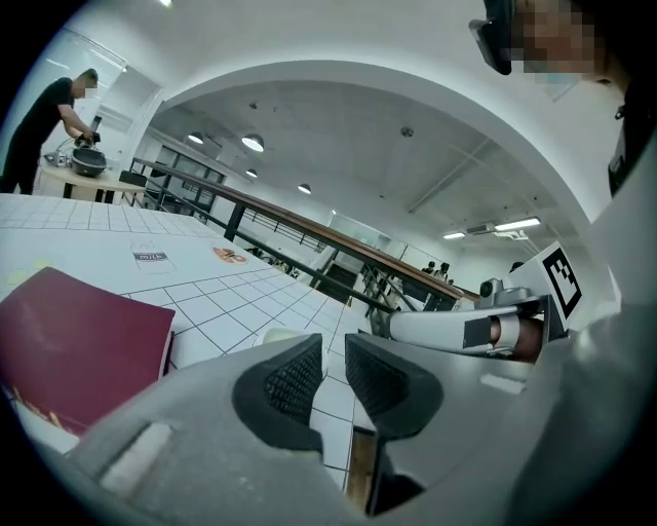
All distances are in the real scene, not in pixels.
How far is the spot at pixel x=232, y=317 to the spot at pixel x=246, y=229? 660.4 centimeters.
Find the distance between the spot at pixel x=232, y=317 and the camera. 24.7 centimeters.
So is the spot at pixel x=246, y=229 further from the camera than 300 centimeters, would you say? Yes.
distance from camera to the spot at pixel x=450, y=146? 196.4 centimeters.
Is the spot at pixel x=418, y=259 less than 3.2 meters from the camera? No.
